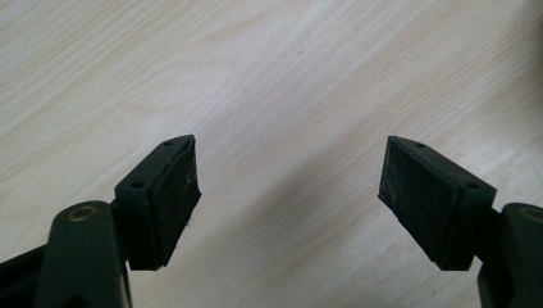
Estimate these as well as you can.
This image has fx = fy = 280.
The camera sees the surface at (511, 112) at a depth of 0.139 m.
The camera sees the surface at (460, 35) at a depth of 0.147 m.
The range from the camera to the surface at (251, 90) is 0.157 m.
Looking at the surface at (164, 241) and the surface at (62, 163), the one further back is the surface at (62, 163).
